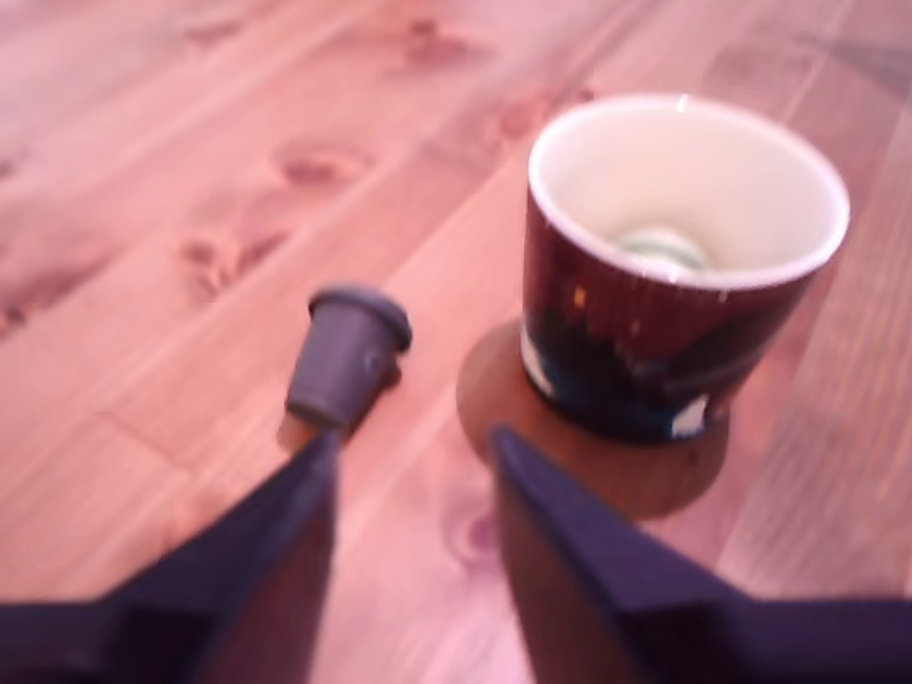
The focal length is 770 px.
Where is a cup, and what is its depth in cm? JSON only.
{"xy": [674, 278], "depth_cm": 18.2}
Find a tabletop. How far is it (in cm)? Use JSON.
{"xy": [87, 206], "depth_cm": 32.6}
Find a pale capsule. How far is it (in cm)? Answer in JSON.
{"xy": [661, 245], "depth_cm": 24.9}
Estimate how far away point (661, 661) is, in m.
0.062
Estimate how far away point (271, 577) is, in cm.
8.7
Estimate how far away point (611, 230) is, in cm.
26.1
